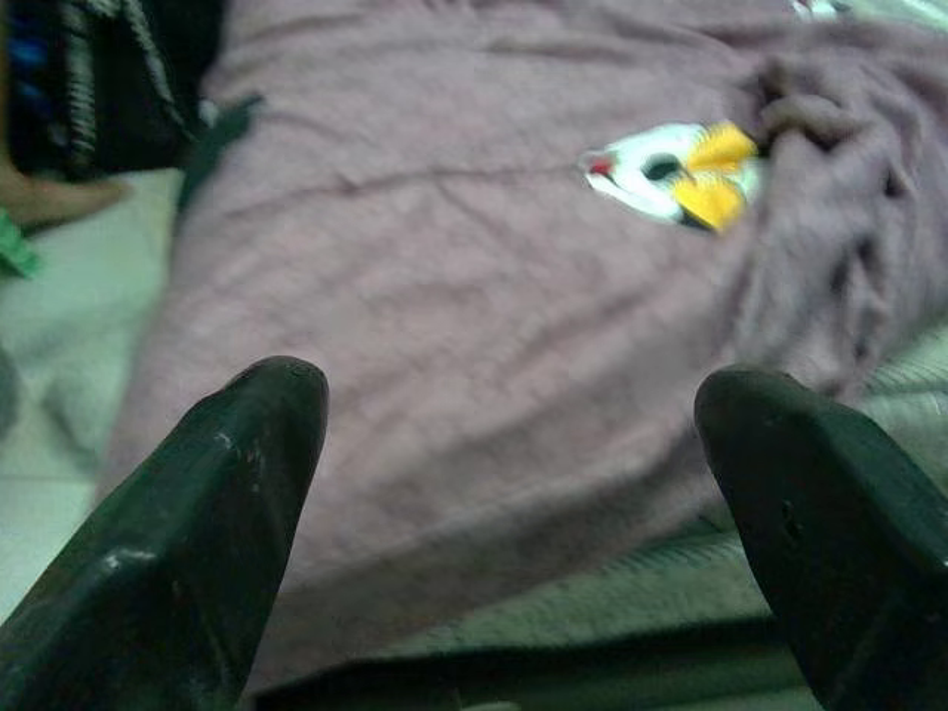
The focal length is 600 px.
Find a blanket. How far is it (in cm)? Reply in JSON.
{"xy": [514, 334], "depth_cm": 21.2}
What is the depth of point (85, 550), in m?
0.055
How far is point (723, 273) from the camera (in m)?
0.195
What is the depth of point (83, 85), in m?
0.931
